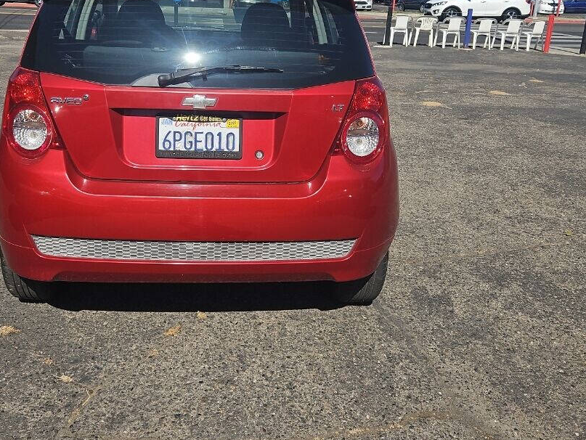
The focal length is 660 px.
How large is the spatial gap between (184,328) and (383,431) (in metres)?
1.11

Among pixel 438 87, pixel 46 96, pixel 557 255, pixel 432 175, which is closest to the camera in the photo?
pixel 46 96

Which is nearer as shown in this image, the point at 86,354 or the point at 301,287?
the point at 86,354

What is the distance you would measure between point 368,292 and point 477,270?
1.00 m

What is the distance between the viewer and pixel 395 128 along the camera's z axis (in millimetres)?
8108

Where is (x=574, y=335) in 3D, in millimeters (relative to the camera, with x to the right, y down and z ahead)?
(1375, 560, 3430)

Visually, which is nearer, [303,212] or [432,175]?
[303,212]

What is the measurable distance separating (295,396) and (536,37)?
2033cm

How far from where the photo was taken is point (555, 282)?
13.2 feet

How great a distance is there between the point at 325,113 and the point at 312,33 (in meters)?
0.43

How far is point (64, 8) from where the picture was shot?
9.41 ft

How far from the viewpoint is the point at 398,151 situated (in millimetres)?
6898

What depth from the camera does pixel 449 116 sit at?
898 cm

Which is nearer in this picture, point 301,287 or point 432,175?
point 301,287

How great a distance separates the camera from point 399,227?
482cm

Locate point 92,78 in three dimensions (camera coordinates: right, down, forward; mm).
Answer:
(-830, -584, 2669)

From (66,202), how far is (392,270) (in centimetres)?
209

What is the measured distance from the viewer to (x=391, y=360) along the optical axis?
10.1ft

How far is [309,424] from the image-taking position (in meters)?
2.61

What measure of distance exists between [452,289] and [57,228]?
222 centimetres

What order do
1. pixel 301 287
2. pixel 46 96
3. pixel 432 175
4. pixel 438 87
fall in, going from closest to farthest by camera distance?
pixel 46 96
pixel 301 287
pixel 432 175
pixel 438 87

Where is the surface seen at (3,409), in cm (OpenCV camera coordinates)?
(-112, 74, 255)

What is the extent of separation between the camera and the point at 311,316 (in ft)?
11.3
